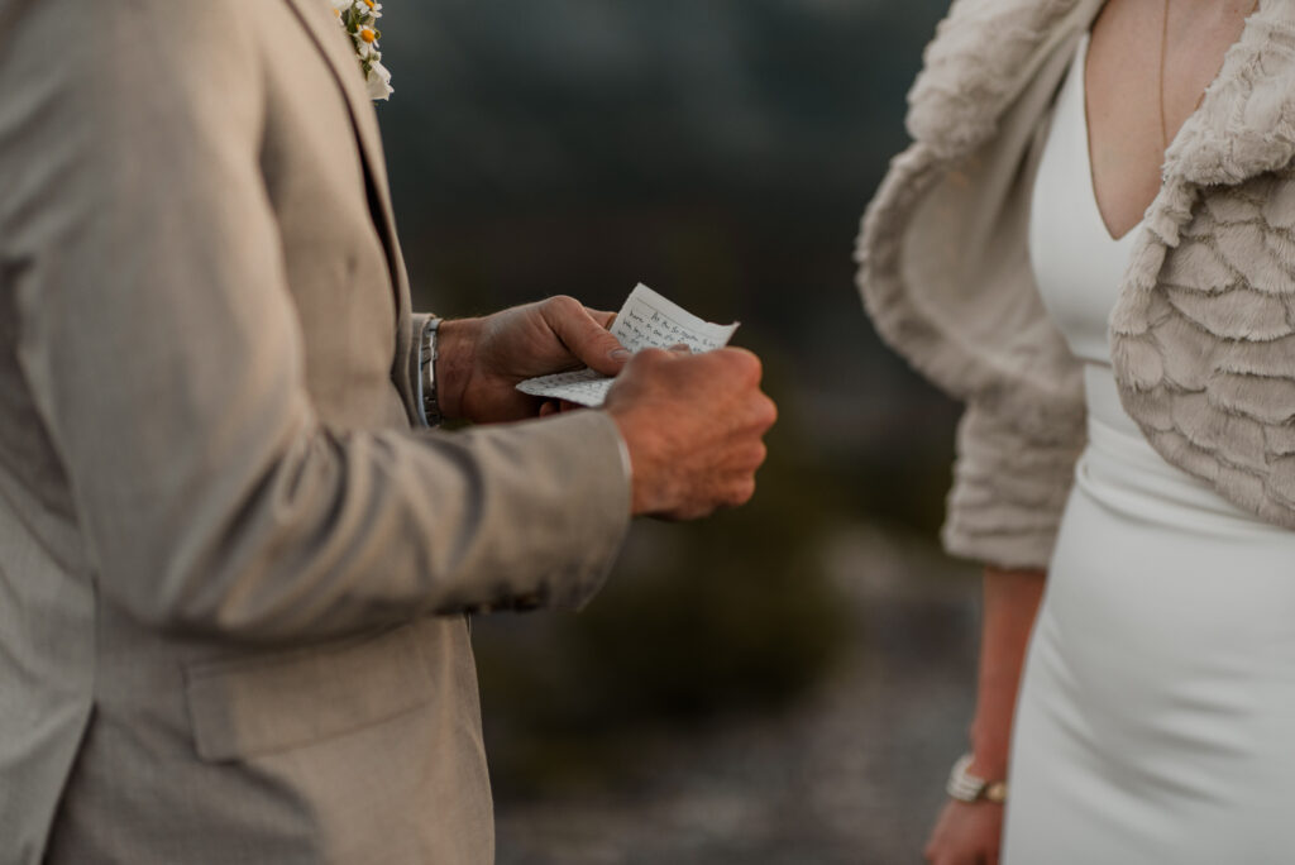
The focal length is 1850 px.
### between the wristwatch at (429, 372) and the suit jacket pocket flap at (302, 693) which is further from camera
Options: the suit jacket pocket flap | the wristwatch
the wristwatch

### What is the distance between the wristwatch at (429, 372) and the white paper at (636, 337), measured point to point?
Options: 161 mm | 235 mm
161 mm

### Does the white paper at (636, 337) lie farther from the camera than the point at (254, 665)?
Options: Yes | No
Yes

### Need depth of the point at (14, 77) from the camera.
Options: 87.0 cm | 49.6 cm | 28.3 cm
87.0 cm

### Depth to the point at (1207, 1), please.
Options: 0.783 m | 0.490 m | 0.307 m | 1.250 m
1.250 m

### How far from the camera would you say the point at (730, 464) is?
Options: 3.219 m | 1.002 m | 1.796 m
1.002 m

